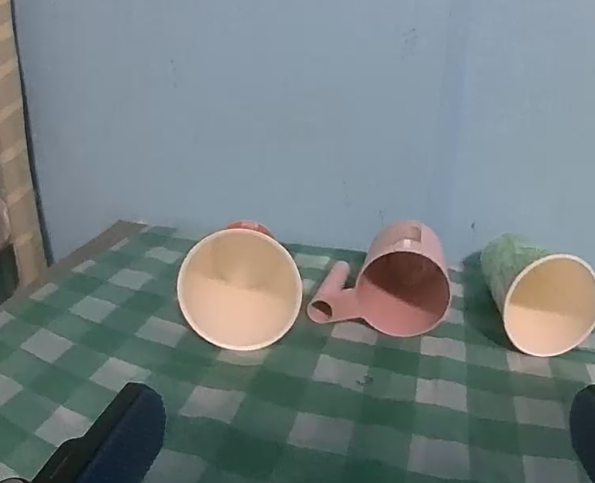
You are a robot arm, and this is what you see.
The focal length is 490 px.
hey which is further back, point (375, 20) or point (28, 452) point (375, 20)
How far is point (364, 200) from me, looking through this camera? A rough figure will do. approx. 518 mm
Tell me the distance between the camera and point (416, 327). A rough figure will do. approx. 380 mm
Estimate the true distance between point (138, 113) and point (375, 20). A rough figure will do. approx. 280 mm
